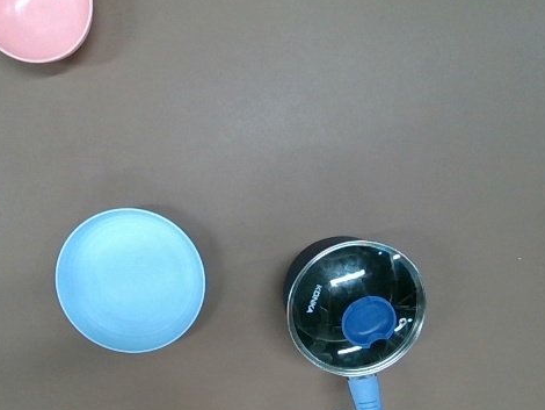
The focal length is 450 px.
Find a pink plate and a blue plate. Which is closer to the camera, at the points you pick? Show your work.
Pink plate: at (35, 18), depth ≈ 54.9 cm
Blue plate: at (130, 281), depth ≈ 62.3 cm
Compare the depths: 54.9 < 62.3
Closer: pink plate
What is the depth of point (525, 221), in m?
0.61
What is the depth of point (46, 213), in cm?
60.5
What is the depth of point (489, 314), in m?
0.64
